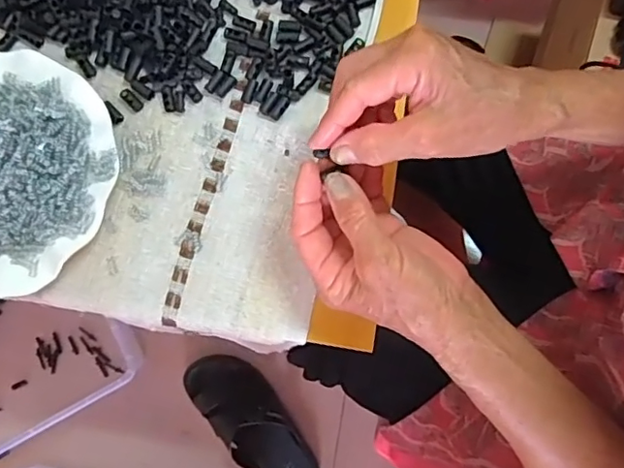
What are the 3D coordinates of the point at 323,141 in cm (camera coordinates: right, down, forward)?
(0.7, -5.7, 33.8)

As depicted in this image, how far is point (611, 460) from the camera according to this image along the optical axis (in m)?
0.346

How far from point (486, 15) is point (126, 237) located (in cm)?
83.4

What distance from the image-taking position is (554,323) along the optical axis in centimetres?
44.0

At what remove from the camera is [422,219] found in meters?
0.576

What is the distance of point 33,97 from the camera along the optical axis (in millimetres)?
404

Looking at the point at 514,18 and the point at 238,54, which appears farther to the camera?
the point at 514,18

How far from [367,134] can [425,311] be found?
11.0 cm

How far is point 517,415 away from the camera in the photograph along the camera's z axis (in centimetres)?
34.9

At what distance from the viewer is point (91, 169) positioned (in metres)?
0.402

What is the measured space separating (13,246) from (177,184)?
0.392 feet

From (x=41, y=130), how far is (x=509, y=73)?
0.317 meters

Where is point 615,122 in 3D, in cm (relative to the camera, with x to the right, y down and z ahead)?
(19.0, -7.0, 33.6)

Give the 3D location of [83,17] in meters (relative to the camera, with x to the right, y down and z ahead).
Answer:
(-0.177, -0.169, 0.429)

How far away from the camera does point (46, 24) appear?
0.434m

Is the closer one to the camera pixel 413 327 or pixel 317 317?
pixel 413 327

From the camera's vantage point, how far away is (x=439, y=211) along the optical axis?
57.9 centimetres

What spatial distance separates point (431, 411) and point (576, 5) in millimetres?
644

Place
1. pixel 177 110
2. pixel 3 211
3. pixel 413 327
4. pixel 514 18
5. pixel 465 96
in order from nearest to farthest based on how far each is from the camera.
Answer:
pixel 465 96 → pixel 413 327 → pixel 3 211 → pixel 177 110 → pixel 514 18

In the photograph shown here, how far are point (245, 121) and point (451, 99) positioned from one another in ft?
0.602

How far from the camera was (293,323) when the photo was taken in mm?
400

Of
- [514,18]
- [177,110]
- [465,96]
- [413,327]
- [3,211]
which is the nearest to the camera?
[465,96]

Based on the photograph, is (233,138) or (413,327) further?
(233,138)
